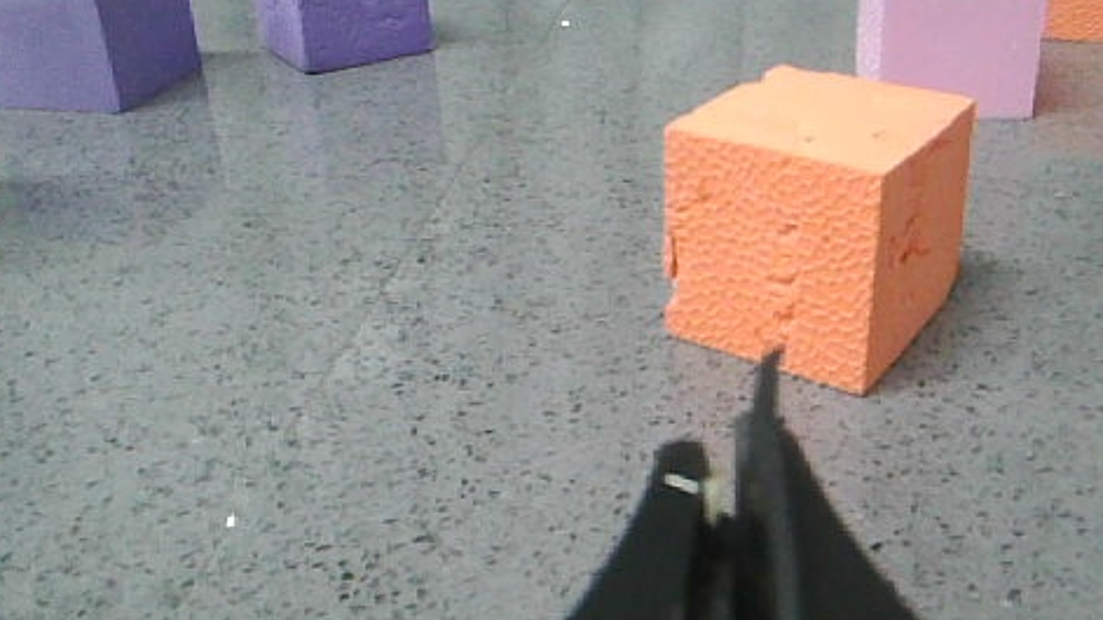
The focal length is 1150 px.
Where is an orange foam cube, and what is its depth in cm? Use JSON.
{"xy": [813, 183], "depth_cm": 26.8}
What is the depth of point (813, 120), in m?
0.29
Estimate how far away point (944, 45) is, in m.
0.44
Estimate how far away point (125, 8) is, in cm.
46.1
